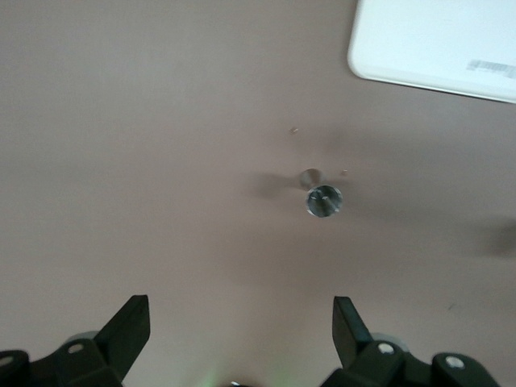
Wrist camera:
Question: side-to-side offset of the jigger at (322, 199) from fingertips
A: 9.6 cm to the right
B: 9.6 cm to the left
Answer: A: 9.6 cm to the right

Question: how far do the fingers have to go forward to get to the jigger at (322, 199)
A: 18.8 cm
B: 39.4 cm
C: 12.9 cm
D: 27.2 cm
Answer: D: 27.2 cm

Question: The jigger at (322, 199): does the gripper go up or down in its camera picture to point straight at it?
A: down
B: up
Answer: B: up

